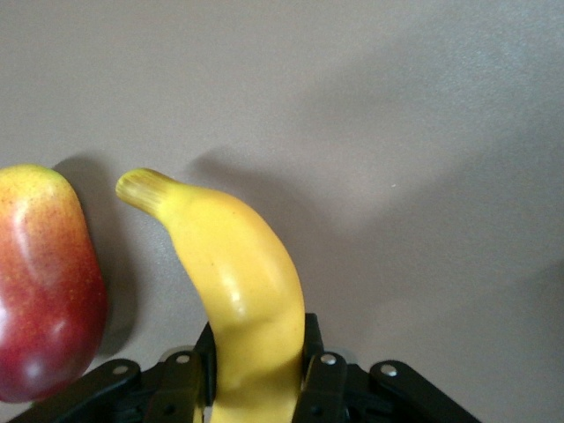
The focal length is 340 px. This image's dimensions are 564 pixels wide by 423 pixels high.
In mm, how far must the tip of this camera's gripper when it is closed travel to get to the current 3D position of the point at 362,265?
65

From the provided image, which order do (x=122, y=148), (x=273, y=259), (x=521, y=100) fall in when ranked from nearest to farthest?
(x=273, y=259), (x=521, y=100), (x=122, y=148)

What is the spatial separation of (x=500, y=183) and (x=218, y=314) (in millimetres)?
147

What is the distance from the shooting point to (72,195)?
17.4 centimetres

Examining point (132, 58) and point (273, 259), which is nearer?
point (273, 259)

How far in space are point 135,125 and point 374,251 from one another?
145mm

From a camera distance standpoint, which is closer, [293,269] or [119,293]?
[293,269]

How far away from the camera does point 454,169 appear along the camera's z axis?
17.0 cm

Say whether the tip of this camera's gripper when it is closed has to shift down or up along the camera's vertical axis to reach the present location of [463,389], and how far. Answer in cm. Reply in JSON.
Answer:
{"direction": "down", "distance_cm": 3.4}

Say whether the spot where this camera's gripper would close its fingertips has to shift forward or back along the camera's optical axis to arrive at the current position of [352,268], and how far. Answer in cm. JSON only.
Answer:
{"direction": "forward", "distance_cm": 1.9}

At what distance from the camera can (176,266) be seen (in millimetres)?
194

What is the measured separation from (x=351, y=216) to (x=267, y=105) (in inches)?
2.83

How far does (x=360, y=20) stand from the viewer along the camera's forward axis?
16.4 cm

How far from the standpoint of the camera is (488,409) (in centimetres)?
18.6

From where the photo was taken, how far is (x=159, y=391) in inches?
3.68

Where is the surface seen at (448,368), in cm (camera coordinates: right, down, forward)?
(9.0, 8.4, 18.5)

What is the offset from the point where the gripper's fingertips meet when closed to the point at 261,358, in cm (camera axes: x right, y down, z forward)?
(0.2, -1.0, -3.9)

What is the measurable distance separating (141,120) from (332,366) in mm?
155

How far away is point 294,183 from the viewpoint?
0.590 ft

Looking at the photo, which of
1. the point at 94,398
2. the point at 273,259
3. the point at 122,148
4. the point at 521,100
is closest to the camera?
the point at 94,398

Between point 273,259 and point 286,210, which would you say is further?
point 286,210

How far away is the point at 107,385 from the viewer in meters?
0.101

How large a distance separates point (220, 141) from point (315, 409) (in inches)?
5.36

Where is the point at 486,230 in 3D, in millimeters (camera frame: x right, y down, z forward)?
(103, 8, 172)

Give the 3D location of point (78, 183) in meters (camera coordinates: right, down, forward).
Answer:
(-0.117, -0.018, 0.193)

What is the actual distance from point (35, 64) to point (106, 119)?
50 millimetres

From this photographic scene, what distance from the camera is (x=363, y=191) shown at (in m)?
0.176
